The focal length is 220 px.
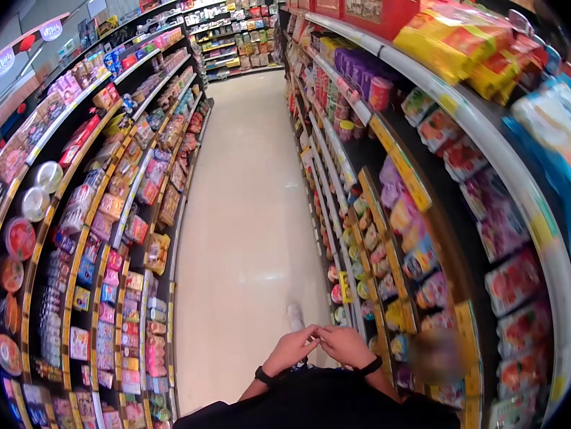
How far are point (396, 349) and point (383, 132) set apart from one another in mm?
661

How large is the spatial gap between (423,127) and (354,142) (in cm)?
50.6

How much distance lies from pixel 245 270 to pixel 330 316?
88.1 centimetres

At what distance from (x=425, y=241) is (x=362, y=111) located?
0.415 m

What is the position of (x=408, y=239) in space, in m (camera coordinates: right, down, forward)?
(0.326, 0.067, 0.510)

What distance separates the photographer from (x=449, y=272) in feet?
0.996

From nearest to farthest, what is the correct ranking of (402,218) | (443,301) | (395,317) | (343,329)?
(443,301) → (343,329) → (402,218) → (395,317)

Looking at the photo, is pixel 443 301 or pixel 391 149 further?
pixel 391 149

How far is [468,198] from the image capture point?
322 mm

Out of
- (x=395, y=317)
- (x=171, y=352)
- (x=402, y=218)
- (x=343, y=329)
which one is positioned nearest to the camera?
(x=343, y=329)

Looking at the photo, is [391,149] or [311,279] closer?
[391,149]

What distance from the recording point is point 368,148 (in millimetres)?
893

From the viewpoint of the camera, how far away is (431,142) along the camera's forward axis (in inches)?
16.16

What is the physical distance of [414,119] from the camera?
474mm

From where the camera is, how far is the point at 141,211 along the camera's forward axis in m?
1.539

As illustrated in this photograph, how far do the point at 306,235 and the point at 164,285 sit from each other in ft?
4.231

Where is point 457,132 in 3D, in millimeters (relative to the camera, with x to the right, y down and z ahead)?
(401, -190, 365)

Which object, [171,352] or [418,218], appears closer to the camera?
[418,218]

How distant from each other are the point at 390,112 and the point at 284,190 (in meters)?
1.503

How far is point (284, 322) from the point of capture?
1.478 metres

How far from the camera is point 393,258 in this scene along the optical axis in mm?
549

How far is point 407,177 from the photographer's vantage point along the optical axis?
0.424 meters

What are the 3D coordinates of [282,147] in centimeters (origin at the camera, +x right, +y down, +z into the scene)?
(-3.6, -73.4, 233.4)
